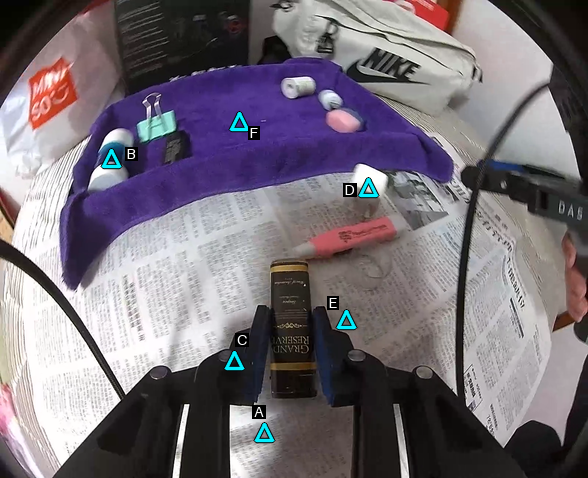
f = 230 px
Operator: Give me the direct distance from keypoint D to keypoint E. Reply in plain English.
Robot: 9.3 cm or so.
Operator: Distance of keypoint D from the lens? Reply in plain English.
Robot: 15.2 cm, roughly.
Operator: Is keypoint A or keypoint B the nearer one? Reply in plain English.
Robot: Keypoint A, it seems.
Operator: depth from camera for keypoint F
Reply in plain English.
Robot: 20.5 cm from the camera.
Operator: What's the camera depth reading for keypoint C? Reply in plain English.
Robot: The camera is 7.5 cm from keypoint C.
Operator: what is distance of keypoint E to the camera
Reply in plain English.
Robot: Its depth is about 13.2 cm.
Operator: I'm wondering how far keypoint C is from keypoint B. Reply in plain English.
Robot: About 18.7 cm.
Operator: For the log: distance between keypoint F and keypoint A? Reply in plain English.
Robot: Around 26.6 cm.
